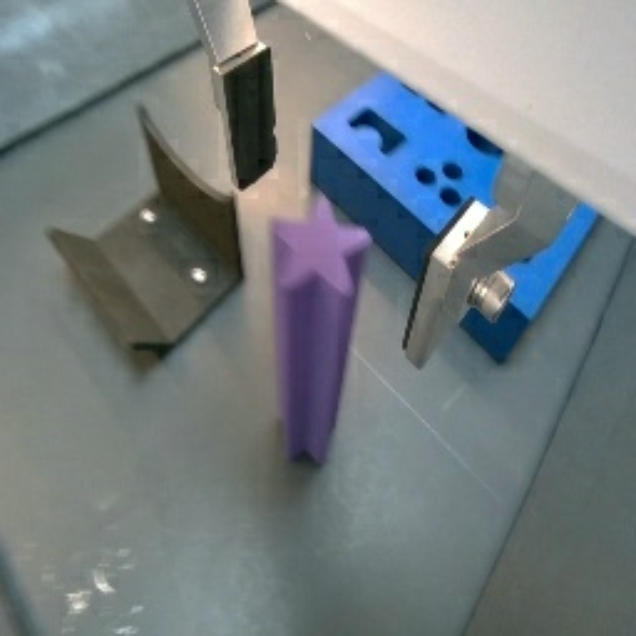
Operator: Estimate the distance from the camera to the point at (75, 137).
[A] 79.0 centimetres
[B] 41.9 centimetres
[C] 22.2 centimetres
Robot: [B]
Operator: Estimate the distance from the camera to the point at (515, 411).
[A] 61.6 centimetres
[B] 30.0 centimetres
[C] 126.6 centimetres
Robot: [B]
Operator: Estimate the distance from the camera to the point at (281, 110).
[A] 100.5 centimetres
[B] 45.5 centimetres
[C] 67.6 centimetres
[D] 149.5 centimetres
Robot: [B]
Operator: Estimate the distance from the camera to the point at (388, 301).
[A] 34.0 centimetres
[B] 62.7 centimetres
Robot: [A]
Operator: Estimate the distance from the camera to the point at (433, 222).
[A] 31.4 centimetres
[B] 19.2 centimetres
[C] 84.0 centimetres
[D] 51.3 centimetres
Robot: [A]
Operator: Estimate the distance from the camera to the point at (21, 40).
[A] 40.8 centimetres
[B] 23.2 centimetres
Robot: [A]
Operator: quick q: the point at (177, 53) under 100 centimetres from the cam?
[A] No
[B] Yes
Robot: [B]
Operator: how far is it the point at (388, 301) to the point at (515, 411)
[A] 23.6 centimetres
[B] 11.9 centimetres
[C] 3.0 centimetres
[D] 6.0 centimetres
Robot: [B]
